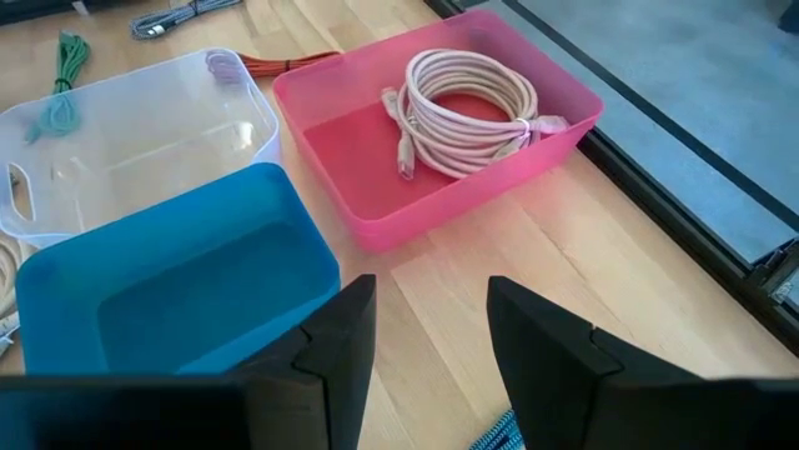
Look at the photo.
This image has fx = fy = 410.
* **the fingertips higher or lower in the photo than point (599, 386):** higher
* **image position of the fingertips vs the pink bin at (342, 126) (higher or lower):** lower
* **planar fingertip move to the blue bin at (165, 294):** 20.0 cm to the left; 11.3 cm down
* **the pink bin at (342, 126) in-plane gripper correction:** 7.0 cm to the left; 0.1 cm up
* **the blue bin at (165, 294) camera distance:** 32.7 cm
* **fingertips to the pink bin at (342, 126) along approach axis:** 34.2 cm
